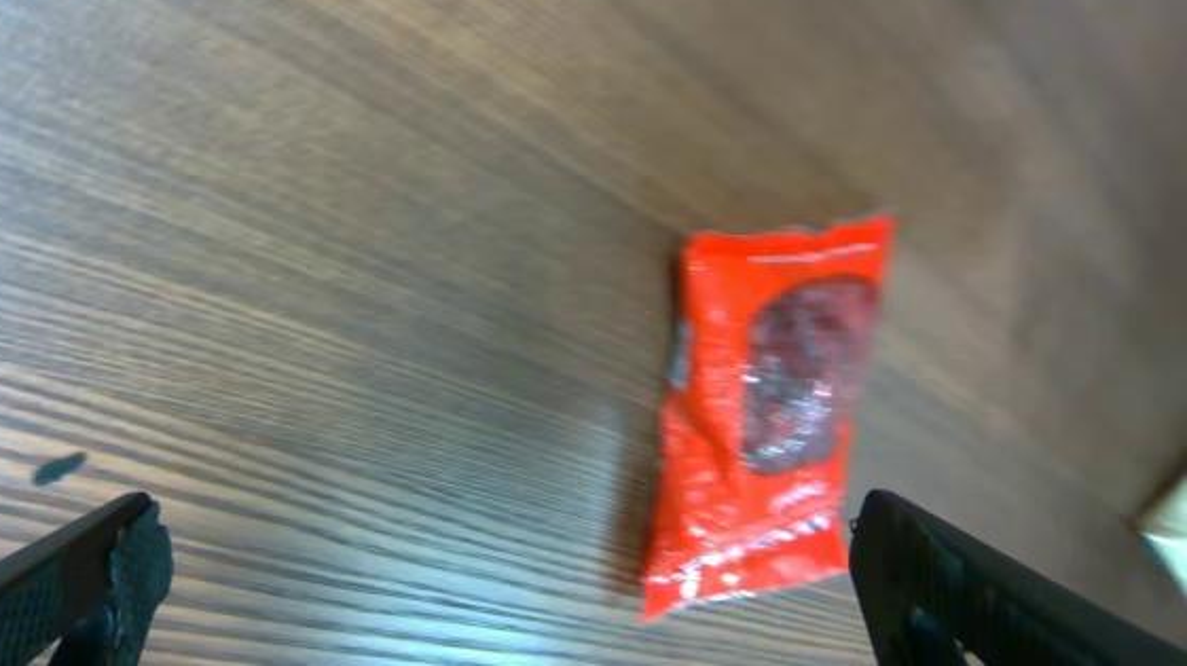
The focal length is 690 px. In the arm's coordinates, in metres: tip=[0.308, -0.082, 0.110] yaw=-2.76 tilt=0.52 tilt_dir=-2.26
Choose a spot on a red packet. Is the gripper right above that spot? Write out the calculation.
Red packet: at (779, 297)
Spot straight below the gripper: (323, 319)
Gap right in the image: about 0.173 m
Gap up in the image: about -0.007 m, after correcting for the viewing angle (in raw pixels, the point is above the landing spot)
Image right, in the arm's axes = (cos(yaw), sin(yaw)) = (cos(-2.76), sin(-2.76)) = (-0.928, -0.372)
Image up, in the arm's axes = (-sin(yaw), cos(yaw)) = (0.372, -0.928)
Move = gap right * image right + gap up * image up = 0.173 * (-0.928, -0.372) + (-0.007) * (0.372, -0.928) = (-0.163, -0.058) m
New position = tip + move = (0.308, -0.082) + (-0.163, -0.058) = (0.145, -0.140) m
Distance to move = sqrt((-0.163)^2 + (-0.058)^2) = 0.173 m
Lined up (within 0.02 m)? 0.173 >= 0.02, so no
